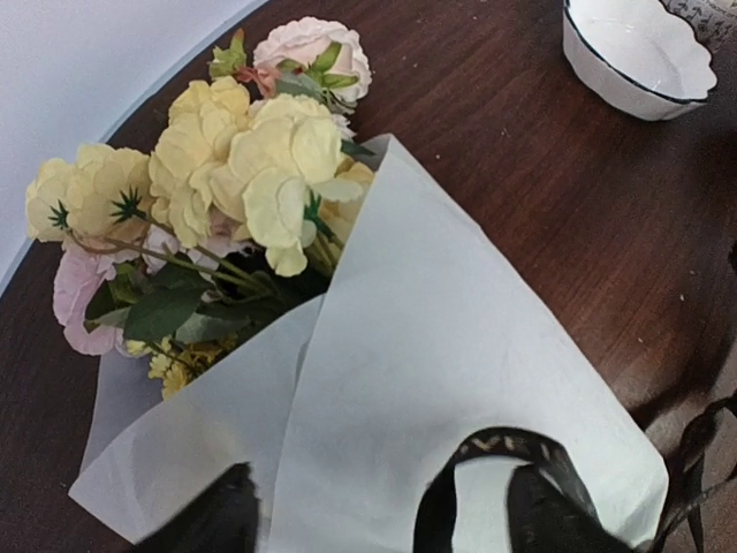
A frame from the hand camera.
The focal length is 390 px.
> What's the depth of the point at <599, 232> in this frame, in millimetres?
I'd say 220 mm.
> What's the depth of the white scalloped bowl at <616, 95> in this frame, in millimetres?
I'd say 219 mm.
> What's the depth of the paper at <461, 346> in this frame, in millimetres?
I'd say 128 mm.
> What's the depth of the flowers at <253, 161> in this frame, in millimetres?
I'd say 129 mm.
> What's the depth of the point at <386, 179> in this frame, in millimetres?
I'd say 144 mm.
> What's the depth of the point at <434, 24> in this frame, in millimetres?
I'd say 265 mm.
